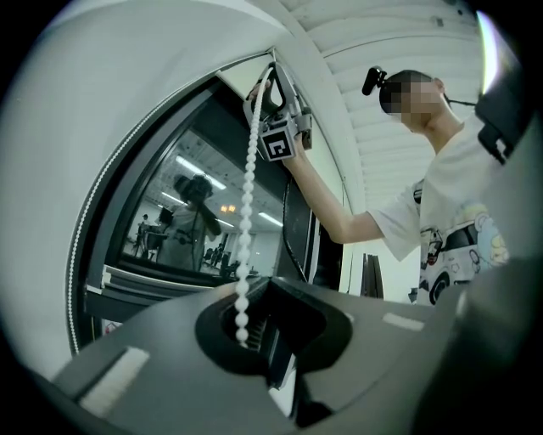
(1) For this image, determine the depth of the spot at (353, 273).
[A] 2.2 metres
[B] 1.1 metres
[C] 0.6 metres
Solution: A
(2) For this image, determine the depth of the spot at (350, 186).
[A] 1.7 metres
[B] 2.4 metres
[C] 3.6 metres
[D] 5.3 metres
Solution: A
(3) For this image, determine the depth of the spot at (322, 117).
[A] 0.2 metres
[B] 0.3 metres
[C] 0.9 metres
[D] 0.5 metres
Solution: C
